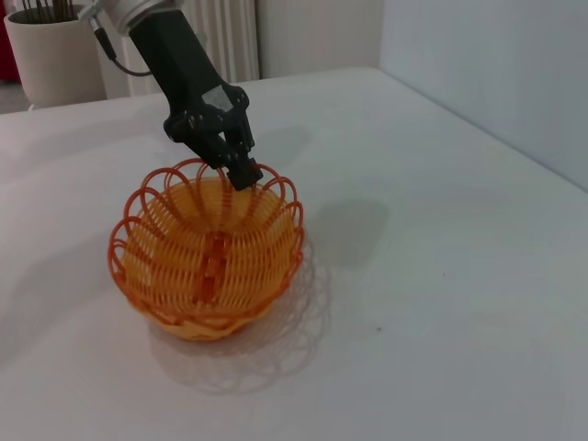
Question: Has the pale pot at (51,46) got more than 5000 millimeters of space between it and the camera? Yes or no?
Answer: No

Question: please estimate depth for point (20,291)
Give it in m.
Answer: 0.385 meters

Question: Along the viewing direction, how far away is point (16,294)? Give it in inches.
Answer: 15.1 inches

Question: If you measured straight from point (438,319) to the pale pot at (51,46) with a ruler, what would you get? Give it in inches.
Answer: 75.4 inches

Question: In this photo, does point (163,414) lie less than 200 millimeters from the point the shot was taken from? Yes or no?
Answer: No

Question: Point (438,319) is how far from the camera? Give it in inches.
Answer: 14.1 inches

